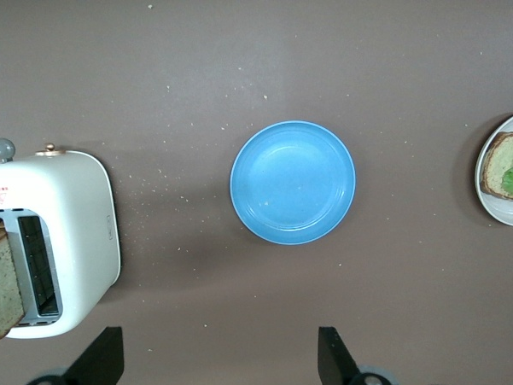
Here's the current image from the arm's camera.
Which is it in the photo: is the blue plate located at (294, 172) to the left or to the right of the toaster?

Right

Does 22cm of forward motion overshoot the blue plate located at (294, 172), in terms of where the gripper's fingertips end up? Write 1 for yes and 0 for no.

0

